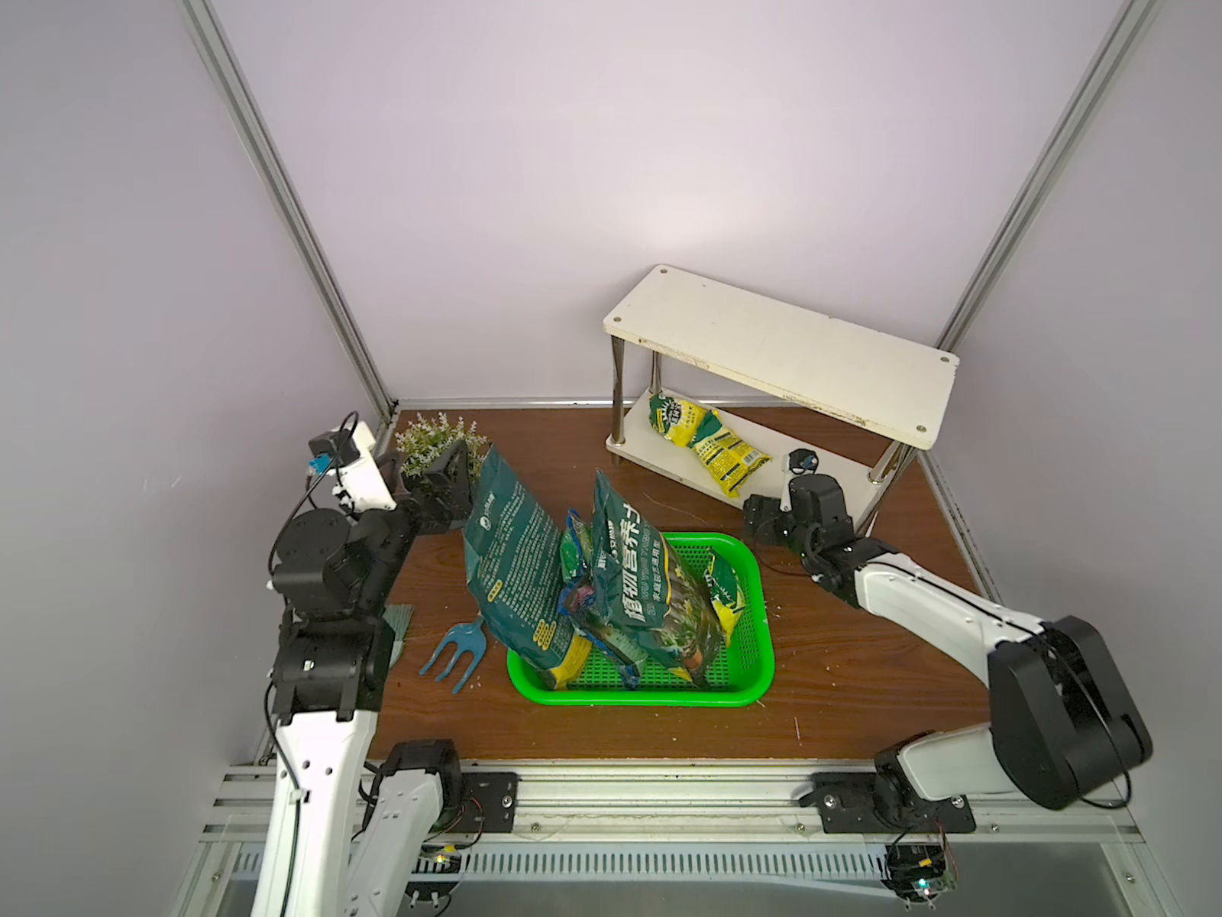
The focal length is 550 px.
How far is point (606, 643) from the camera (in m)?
0.745
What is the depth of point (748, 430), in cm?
110.2
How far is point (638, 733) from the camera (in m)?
0.807
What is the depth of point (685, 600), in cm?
76.1
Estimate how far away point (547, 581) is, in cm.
77.4
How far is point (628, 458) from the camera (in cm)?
107.0
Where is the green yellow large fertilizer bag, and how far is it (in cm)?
(642, 581), 72.6 cm
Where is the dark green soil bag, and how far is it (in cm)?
(517, 576), 72.6 cm
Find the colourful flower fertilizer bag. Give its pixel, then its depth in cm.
(577, 555), 78.2 cm
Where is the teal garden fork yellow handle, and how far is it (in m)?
(457, 635), 0.888 m
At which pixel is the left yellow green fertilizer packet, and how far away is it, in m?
(686, 423), 1.068 m
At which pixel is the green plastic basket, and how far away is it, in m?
(598, 678), 0.853 m
